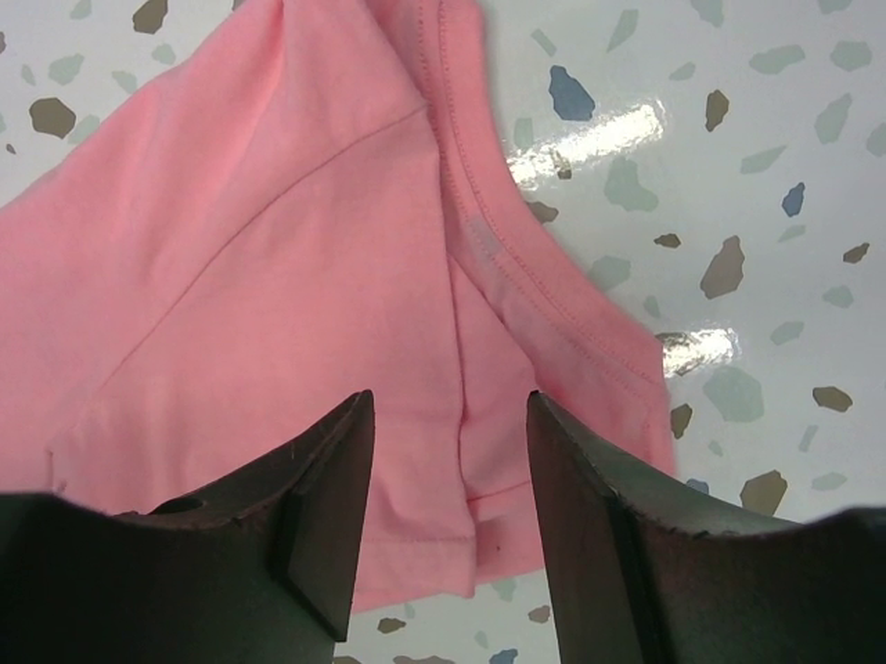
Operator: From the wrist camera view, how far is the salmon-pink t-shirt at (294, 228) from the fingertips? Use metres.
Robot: About 0.101 m from the salmon-pink t-shirt at (294, 228).
